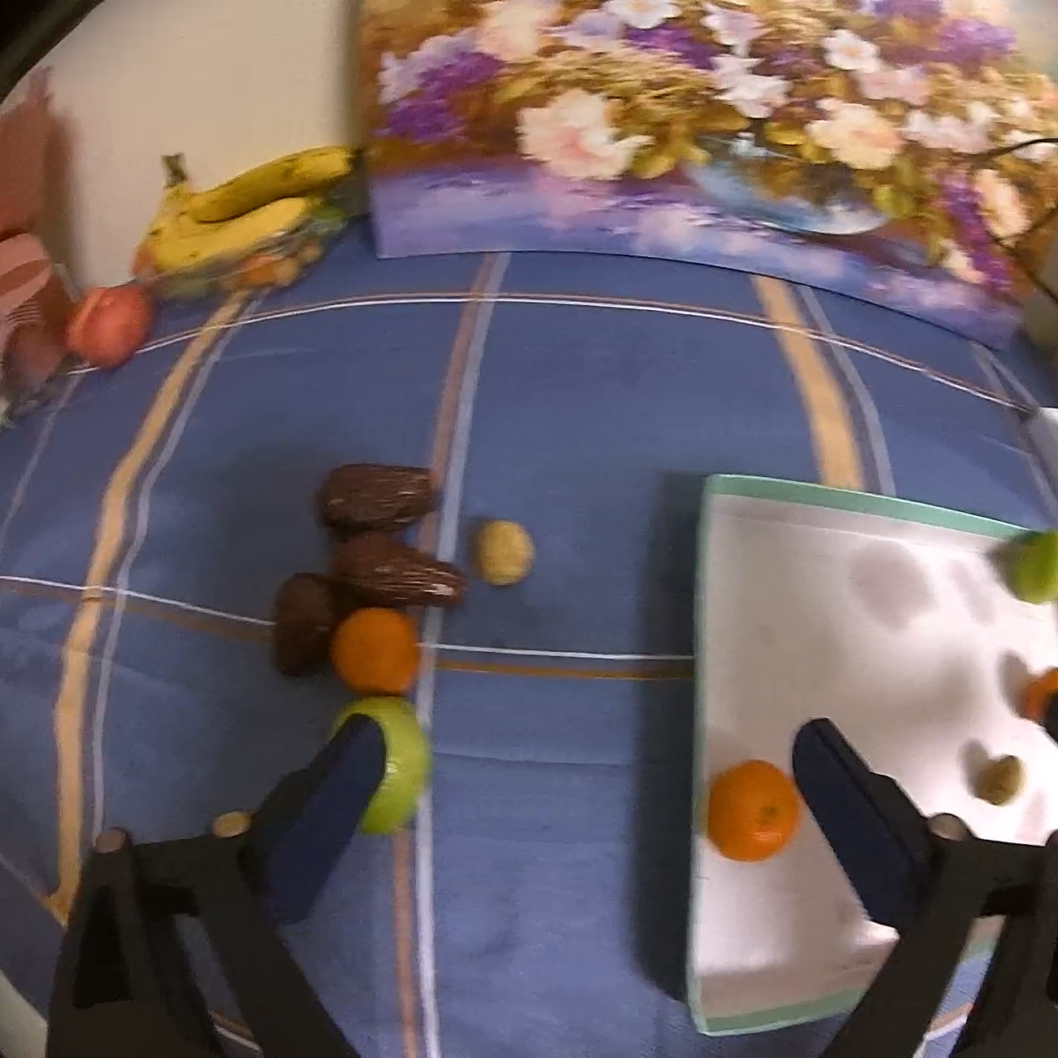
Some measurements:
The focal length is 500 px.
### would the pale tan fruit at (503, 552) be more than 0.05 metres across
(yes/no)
No.

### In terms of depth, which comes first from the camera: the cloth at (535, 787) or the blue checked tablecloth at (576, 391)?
cloth

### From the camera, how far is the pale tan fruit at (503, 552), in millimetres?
201

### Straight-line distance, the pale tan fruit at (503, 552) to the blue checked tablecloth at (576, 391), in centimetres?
10.8

